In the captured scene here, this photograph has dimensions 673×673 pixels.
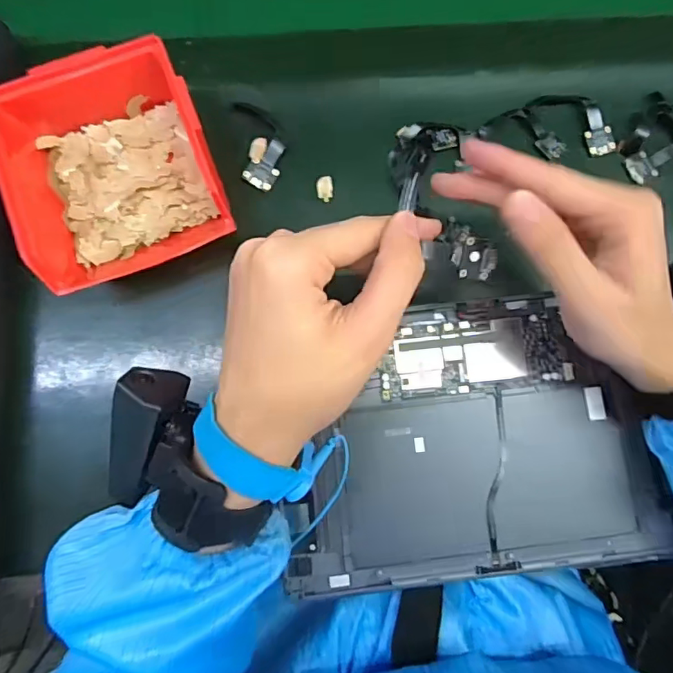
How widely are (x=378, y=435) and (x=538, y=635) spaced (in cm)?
21.4

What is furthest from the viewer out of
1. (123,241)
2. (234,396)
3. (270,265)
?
(123,241)

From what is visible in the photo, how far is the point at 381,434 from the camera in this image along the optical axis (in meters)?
0.33

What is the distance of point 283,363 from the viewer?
22.2 cm

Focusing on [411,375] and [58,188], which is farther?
[58,188]

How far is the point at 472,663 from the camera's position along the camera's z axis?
0.32m

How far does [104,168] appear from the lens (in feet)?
1.22

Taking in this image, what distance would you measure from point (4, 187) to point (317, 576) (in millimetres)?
298

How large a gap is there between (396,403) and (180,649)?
0.17 meters

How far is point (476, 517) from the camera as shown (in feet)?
1.06

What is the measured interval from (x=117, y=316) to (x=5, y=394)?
3.28 inches

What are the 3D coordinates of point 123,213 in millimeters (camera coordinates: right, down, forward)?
(-148, -87, 365)

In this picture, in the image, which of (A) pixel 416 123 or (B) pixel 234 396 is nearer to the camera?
(B) pixel 234 396

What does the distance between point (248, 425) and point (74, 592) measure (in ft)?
0.38

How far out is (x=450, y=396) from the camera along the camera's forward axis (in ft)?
1.08

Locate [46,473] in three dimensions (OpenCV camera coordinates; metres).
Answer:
(-0.189, 0.088, 0.364)

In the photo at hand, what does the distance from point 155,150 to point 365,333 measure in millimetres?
243

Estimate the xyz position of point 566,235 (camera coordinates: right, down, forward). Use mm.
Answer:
(106, -47, 226)

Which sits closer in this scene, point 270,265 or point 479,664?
point 270,265

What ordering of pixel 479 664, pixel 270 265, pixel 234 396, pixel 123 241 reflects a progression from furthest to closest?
pixel 123 241 → pixel 479 664 → pixel 234 396 → pixel 270 265

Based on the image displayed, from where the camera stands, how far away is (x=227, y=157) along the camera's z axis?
1.220ft

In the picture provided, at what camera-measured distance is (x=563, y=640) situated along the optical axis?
39.9cm

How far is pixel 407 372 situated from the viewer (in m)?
0.33
